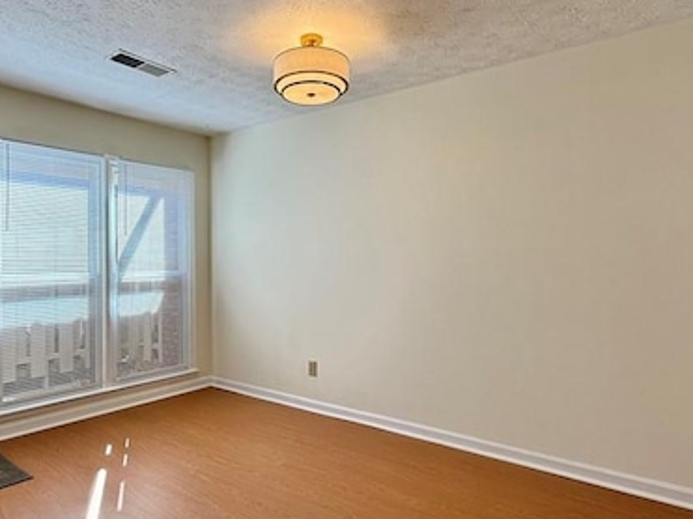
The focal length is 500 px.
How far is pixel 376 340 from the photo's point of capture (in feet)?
12.2

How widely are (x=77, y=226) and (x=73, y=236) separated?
0.08 meters

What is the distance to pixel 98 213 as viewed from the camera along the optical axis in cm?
371

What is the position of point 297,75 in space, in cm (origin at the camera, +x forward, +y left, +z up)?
(242, 25, 90)

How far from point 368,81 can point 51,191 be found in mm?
2404

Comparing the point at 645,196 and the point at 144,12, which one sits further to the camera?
the point at 645,196

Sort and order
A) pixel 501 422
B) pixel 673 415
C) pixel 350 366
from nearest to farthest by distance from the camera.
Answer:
pixel 673 415
pixel 501 422
pixel 350 366

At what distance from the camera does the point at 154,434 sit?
335 cm

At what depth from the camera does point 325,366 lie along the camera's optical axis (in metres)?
3.96

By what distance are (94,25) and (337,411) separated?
120 inches

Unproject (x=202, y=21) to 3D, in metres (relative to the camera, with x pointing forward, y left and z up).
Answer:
(2.37, 0.72, 1.17)

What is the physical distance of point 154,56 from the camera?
276 centimetres

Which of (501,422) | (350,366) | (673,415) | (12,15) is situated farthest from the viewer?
(350,366)

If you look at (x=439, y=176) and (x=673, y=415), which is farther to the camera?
(x=439, y=176)

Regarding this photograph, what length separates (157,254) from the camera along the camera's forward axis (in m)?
4.19

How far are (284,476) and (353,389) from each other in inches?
44.1

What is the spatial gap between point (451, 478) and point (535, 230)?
151 centimetres

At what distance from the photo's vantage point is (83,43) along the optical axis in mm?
2538

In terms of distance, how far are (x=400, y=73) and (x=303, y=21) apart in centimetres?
98

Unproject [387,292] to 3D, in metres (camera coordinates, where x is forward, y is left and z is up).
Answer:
(3.66, -0.27, -0.24)

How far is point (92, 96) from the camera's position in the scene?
3.38m

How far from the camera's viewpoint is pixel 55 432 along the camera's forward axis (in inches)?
130
